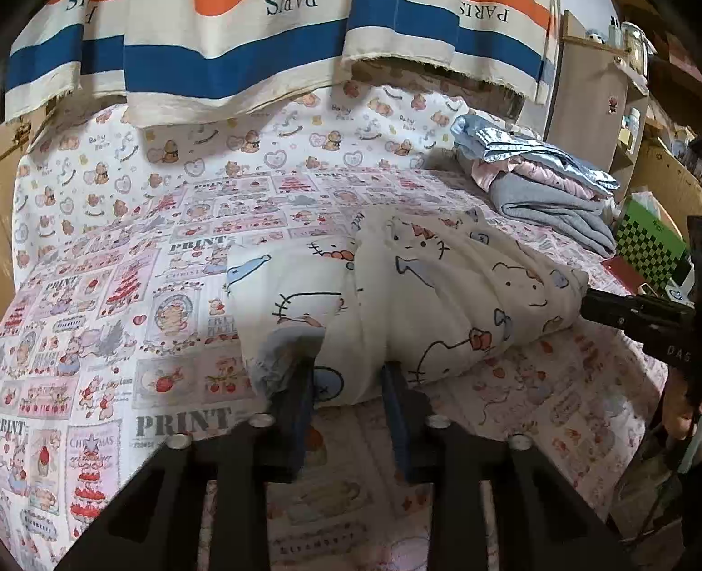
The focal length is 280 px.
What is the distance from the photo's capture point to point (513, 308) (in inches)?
5.19

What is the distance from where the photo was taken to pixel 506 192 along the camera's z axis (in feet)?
1.129

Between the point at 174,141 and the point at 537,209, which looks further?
the point at 537,209

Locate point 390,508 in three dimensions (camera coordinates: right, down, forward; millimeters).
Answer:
(17, 93, 88)

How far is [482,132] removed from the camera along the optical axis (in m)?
0.321

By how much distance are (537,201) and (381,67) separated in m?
0.394

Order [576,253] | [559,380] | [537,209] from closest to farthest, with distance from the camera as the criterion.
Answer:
[559,380], [576,253], [537,209]

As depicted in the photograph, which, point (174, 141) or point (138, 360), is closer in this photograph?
point (138, 360)

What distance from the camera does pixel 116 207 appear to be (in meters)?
0.322

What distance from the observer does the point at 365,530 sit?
8.1 centimetres

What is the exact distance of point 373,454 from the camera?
10.6 cm

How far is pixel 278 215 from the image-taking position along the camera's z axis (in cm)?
26.4

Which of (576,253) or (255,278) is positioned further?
(576,253)

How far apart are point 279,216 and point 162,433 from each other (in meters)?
0.219

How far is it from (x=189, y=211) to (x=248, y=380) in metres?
0.230

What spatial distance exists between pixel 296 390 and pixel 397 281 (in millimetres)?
62

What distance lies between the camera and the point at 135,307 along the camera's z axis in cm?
15.4

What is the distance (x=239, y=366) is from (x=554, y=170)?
47.0cm

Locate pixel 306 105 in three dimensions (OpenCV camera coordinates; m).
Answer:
(-0.065, -0.271, 0.354)

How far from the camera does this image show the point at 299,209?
0.918ft

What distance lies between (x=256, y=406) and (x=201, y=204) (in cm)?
25.8

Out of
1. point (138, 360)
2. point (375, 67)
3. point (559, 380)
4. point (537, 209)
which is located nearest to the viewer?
point (138, 360)

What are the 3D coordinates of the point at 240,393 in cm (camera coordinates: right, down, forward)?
(-5.4, 5.3, 12.1)
